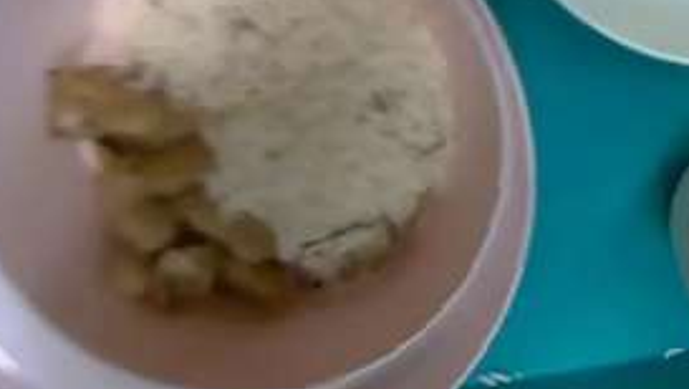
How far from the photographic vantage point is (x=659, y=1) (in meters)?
0.199

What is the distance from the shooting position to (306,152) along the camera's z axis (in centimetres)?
21.1

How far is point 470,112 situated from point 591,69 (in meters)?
0.049

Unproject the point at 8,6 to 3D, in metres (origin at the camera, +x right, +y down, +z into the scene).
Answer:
(-0.081, -0.047, 0.220)

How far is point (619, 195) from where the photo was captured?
0.759ft

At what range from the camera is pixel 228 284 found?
223 millimetres

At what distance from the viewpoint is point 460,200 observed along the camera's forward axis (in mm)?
202

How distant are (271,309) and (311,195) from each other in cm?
3.2

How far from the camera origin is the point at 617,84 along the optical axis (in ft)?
0.727

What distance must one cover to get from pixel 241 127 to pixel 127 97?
0.027 meters

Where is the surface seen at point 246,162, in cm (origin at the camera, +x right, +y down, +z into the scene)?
(-2.3, -0.8, 21.2)

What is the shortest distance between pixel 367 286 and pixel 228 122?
54 mm

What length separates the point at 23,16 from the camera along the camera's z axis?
219 mm

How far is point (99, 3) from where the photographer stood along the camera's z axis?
0.213m

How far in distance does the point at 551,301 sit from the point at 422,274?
58mm

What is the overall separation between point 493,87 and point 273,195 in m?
0.066

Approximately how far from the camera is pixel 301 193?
21.4 centimetres

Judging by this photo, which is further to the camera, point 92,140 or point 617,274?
point 617,274

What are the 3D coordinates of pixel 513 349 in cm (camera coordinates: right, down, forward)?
(5.2, 4.8, 24.9)
